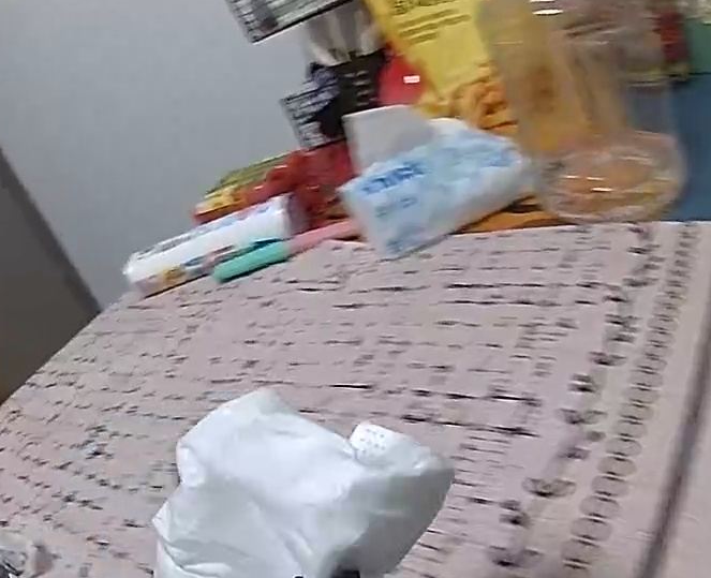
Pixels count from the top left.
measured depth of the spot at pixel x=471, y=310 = 41.7 centimetres
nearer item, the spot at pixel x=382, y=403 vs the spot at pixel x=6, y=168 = the spot at pixel x=382, y=403
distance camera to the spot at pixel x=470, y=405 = 33.6 centimetres
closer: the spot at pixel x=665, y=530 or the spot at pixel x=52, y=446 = the spot at pixel x=665, y=530
